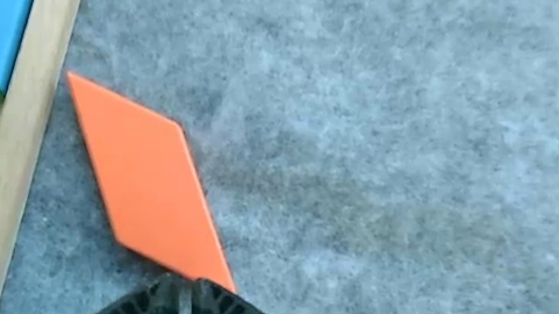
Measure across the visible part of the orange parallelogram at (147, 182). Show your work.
True span ~ 2.5 cm
Edge pixels: (104, 197), (194, 167)
Apparent span = sqrt((194 - 104)**2 + (197 - 167)**2) = 95 px
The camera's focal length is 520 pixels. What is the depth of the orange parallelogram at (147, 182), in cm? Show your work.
Distance = focal length * true span / apparent span = 520 * 2.5 / 95 = 13.7 cm
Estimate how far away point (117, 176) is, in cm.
13.5
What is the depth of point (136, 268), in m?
0.141
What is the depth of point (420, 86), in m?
0.160
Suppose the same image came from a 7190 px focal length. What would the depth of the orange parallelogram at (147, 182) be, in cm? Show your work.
Distance = focal length * true span / apparent span = 7190 * 2.5 / 95 = 189.2 cm
